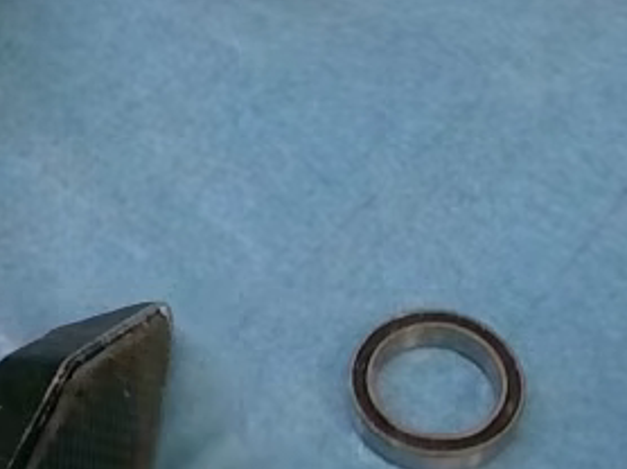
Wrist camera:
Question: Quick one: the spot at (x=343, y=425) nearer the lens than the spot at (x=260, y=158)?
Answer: yes

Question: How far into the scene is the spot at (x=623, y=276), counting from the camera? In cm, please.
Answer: 11.4 cm

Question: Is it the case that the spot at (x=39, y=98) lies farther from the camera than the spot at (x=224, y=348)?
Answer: yes

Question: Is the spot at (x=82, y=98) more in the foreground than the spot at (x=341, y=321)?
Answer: no

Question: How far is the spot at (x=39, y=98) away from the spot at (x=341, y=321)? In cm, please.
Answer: 6.2 cm

